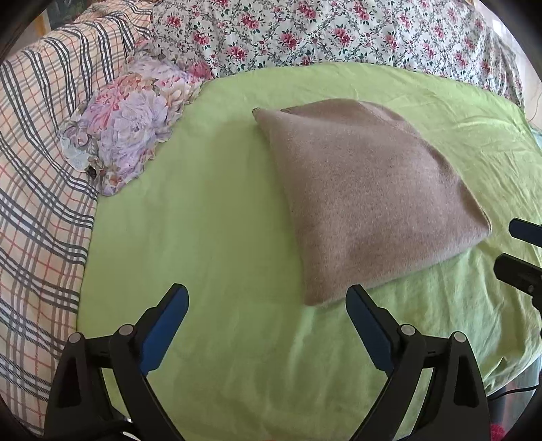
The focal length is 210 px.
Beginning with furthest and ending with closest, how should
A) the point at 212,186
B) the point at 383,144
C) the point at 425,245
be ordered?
the point at 212,186
the point at 383,144
the point at 425,245

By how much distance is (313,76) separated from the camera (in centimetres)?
41.1

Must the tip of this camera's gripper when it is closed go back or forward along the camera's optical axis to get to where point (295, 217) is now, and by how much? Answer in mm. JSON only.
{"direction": "forward", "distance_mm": 59}

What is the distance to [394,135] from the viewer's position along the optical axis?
0.22 m

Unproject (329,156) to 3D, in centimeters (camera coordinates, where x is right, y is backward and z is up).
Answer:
(6.4, -20.5, 7.5)

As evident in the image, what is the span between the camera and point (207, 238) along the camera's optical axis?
0.786 feet

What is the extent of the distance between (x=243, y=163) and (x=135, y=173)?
0.23 m

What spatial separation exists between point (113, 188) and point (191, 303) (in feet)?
1.02

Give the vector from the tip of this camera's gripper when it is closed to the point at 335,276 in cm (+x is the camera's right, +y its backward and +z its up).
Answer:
(5.0, -2.0, -0.2)

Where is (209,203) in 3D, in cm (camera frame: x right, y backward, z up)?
(-8.0, -27.0, 3.2)

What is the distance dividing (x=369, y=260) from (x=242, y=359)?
138 mm

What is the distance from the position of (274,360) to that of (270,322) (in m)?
0.04

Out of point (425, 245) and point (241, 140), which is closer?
point (425, 245)

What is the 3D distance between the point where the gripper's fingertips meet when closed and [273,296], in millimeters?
63

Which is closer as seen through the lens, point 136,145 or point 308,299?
point 308,299

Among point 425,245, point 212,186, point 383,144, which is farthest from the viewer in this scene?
point 212,186

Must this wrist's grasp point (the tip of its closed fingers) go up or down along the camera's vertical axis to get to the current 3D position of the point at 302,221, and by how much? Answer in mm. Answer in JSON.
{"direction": "up", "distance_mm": 40}

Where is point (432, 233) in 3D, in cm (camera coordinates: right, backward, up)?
(15.1, -15.0, -0.5)

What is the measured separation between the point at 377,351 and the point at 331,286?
8.1cm

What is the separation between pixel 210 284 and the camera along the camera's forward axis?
0.674 ft

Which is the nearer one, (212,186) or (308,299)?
(308,299)

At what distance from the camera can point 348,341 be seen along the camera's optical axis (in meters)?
0.15

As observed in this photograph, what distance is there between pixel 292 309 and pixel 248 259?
0.07m

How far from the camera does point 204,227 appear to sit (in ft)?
0.82

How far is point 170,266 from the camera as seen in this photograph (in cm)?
22.7

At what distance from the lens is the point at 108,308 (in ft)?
0.67

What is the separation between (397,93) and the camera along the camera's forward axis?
340mm
